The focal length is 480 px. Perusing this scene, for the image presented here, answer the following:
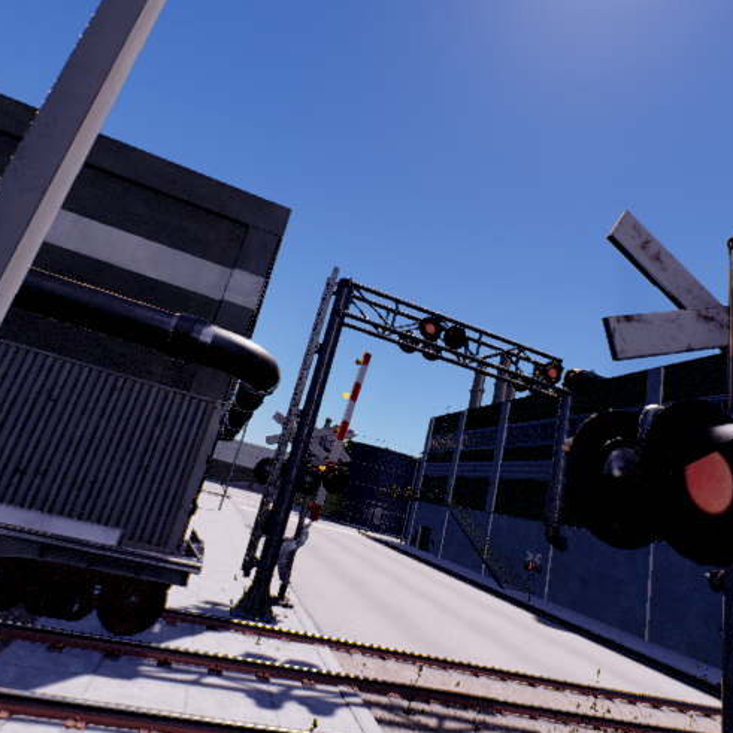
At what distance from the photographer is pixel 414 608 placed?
18.9m

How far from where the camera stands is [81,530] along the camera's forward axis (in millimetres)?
7551

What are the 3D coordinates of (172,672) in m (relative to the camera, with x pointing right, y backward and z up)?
(-2.91, -7.33, -4.59)

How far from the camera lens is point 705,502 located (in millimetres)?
2185

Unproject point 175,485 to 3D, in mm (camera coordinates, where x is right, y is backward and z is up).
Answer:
(-3223, -8169, -2011)

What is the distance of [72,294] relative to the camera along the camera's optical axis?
11244 millimetres

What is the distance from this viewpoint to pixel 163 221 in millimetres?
13701

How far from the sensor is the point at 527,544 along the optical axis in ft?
116

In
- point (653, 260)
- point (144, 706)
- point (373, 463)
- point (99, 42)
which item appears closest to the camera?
point (99, 42)

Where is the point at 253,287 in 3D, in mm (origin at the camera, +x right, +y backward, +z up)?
(-3296, -13904, 2312)

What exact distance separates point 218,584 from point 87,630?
5744mm

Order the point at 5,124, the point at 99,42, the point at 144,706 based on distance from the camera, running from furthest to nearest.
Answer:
the point at 5,124 → the point at 144,706 → the point at 99,42

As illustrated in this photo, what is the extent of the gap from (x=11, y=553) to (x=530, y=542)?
34421 millimetres

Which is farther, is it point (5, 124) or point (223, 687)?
point (5, 124)

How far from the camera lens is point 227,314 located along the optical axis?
1353cm

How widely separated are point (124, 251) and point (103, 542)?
8.60 meters

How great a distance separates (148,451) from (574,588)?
3031 cm

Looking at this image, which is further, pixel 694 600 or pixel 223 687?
pixel 694 600

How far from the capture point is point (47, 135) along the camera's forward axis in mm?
2129

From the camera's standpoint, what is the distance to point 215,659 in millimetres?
7891

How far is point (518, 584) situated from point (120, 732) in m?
34.7

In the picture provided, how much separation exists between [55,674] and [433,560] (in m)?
38.6

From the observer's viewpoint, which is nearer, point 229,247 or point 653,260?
point 653,260
